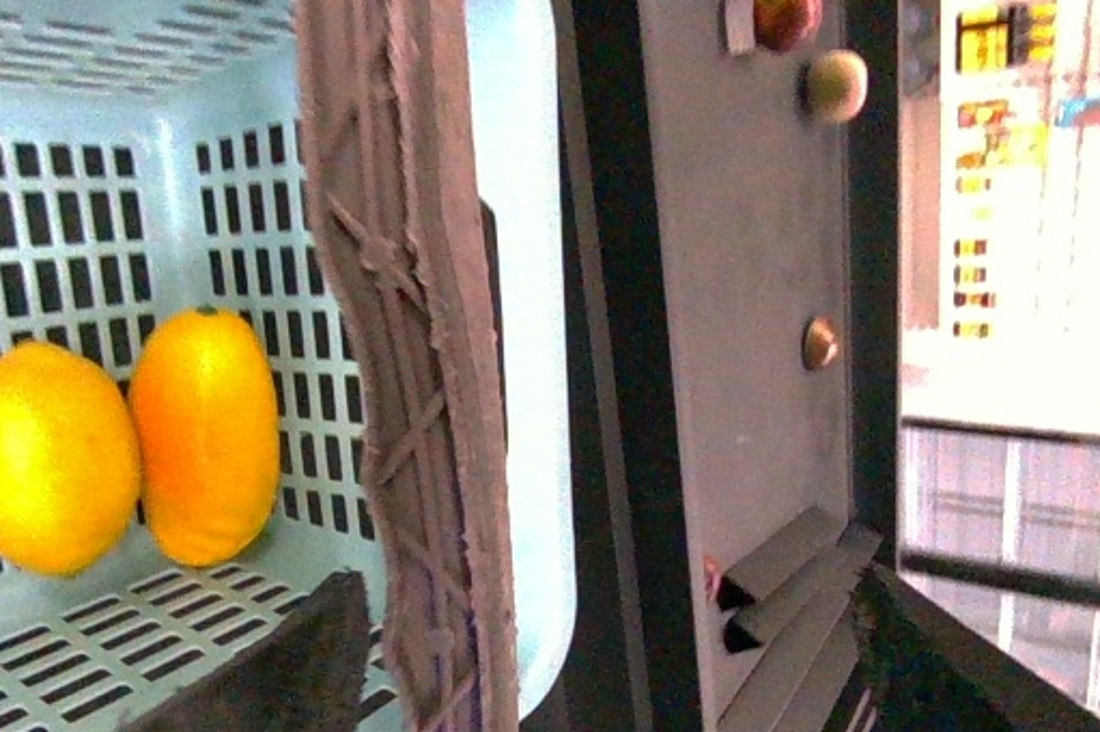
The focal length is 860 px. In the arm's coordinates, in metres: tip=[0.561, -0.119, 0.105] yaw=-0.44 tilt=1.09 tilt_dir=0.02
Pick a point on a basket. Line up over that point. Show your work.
Basket: at (65, 134)
Spot straight below the gripper: (511, 578)
Gap right in the picture ≈ 0.129 m (as if seen from straight overhead; perspective puts the point's pixel left of the landing spot)
Gap up in the picture ≈ 0.102 m
Picture right, in the arm's axes = (cos(yaw), sin(yaw)) = (cos(-0.44), sin(-0.44)) = (0.905, -0.426)
Picture up, in the arm's axes = (-sin(yaw), cos(yaw)) = (0.426, 0.905)
Move = gap right · picture right + gap up · picture up = 0.129 · (0.905, -0.426) + 0.102 · (0.426, 0.905) = (0.160, 0.037) m
Target = tip + move = (0.561, -0.119) + (0.160, 0.037) = (0.721, -0.082) m
Length of the move = √(0.160² + 0.037²) = 0.164 m
Lined up before the move (within 0.02 m)? 0.164 ≥ 0.02, so no
